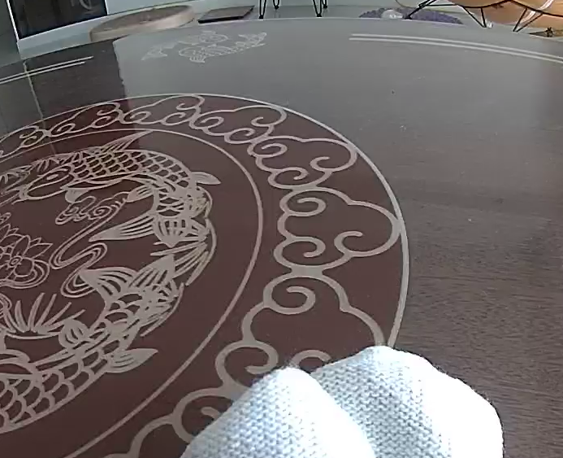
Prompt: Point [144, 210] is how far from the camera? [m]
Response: About 0.224 meters

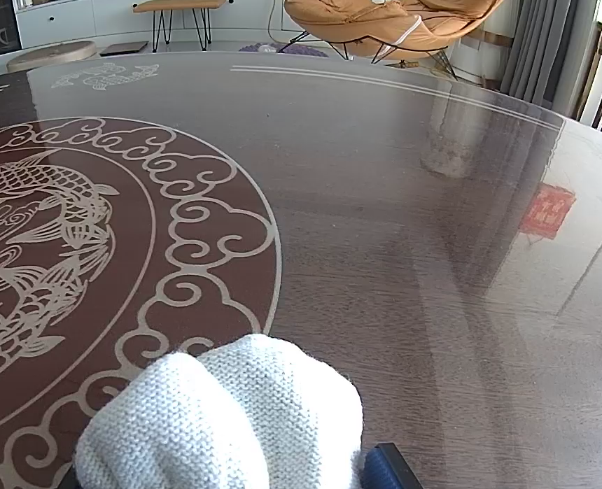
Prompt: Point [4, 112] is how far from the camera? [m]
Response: About 0.319 meters

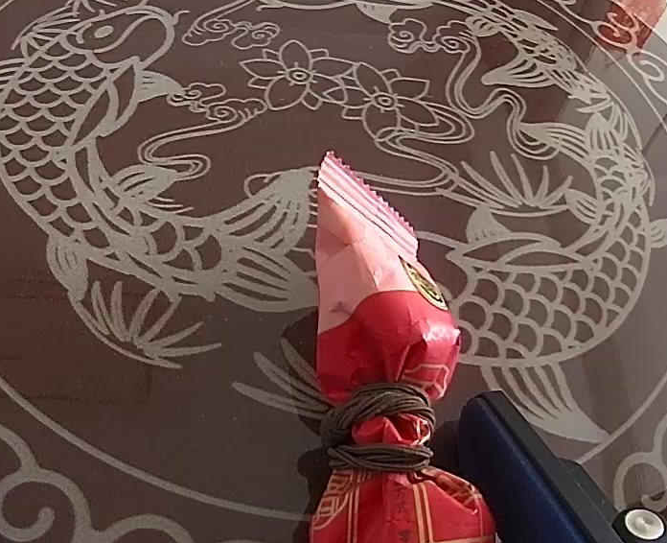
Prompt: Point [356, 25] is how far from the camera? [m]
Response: About 0.190 meters

